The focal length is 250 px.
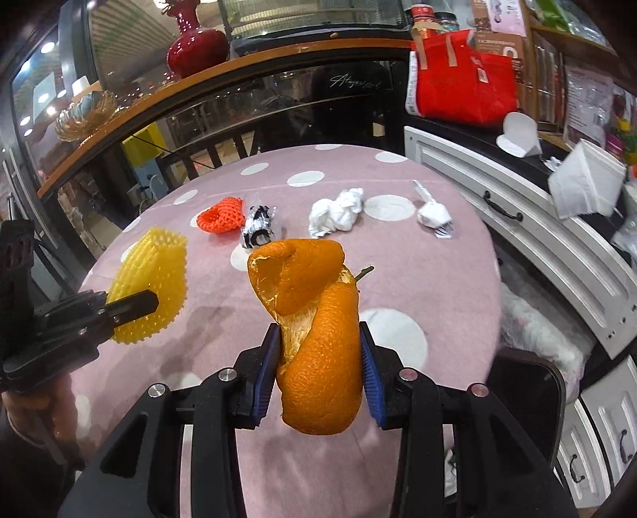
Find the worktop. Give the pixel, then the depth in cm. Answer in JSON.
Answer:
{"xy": [438, 279], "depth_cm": 21.5}

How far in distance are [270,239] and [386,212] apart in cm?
15.4

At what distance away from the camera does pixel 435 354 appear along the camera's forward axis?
16.5 centimetres

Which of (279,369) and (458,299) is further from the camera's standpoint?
(458,299)

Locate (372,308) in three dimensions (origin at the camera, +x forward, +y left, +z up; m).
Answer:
(0.208, -0.046, -0.035)

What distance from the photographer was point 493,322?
0.553 ft

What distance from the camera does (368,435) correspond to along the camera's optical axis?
0.13 meters

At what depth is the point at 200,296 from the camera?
260mm

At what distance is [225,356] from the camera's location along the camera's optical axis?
7.79 inches

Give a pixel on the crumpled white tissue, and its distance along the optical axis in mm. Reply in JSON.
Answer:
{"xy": [337, 213], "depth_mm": 279}

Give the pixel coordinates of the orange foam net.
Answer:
(220,215)

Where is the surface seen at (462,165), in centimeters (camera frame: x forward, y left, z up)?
(46.8, -33.5, 23.9)

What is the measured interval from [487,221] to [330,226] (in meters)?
0.41

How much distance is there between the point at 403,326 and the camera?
18.9cm

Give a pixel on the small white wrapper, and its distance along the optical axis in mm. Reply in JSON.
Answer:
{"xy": [434, 217], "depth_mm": 247}

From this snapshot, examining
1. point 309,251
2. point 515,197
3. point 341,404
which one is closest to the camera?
point 341,404

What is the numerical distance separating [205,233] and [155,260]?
0.24 m

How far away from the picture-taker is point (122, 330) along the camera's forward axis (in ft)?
0.45

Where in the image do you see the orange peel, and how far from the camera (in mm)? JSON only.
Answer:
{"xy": [314, 339], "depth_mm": 93}

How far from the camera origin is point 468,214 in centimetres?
27.6

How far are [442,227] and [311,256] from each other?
206mm

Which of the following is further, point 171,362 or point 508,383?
point 508,383
